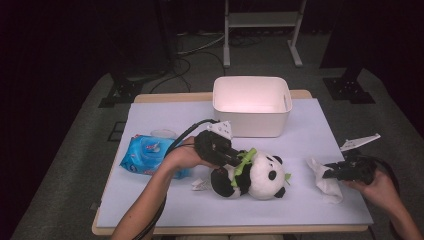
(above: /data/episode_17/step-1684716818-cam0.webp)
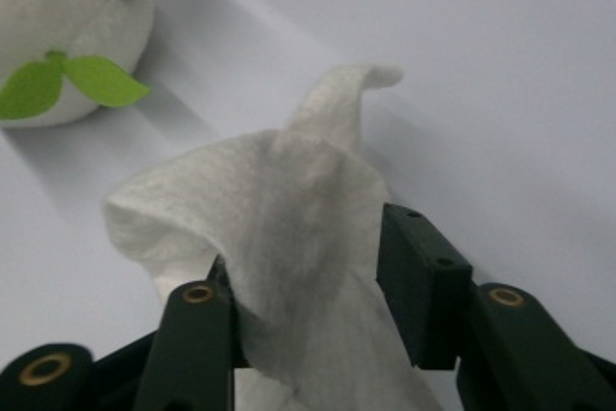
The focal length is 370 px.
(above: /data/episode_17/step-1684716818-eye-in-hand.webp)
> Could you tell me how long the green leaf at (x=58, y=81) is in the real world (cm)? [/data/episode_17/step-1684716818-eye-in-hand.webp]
Approx. 3.4 centimetres.
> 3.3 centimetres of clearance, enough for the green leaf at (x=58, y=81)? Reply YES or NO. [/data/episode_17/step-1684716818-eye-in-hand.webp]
YES.
